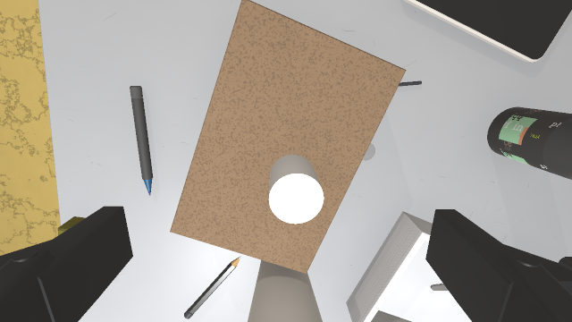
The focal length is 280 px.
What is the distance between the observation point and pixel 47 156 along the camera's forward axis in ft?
3.824

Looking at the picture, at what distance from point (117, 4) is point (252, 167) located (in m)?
0.180

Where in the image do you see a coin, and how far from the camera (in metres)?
[369, 153], 0.276 metres

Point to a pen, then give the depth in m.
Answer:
(141, 135), 0.255 m

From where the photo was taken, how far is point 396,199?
0.294m

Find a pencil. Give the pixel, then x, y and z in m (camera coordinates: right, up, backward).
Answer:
(211,288), at (-0.083, -0.142, -0.309)

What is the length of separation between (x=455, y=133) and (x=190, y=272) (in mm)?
317

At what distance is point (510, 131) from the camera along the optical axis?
250 millimetres

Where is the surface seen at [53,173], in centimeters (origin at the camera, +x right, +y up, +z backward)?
(-99.9, -5.2, -118.8)

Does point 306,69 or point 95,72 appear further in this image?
point 95,72

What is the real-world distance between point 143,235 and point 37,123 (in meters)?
1.213

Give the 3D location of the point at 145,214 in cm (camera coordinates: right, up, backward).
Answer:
(-14.7, -5.5, -28.8)

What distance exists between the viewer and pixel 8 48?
1040 mm

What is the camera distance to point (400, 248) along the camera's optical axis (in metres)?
0.279

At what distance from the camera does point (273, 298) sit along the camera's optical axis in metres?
0.223

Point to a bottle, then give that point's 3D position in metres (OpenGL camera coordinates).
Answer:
(534, 139), at (0.203, 0.018, -0.226)

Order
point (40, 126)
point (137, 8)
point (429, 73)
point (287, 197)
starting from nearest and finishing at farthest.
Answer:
1. point (287, 197)
2. point (137, 8)
3. point (429, 73)
4. point (40, 126)

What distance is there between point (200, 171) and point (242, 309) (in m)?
0.208

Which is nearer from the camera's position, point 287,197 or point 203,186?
point 287,197

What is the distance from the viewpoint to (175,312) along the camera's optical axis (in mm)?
328

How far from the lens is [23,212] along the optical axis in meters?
1.236

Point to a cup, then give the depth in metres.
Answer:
[282, 296], 0.223 metres

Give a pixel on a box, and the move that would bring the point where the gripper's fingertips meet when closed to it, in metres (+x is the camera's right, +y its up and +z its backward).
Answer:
(273, 119), offset (-0.006, 0.055, -0.101)
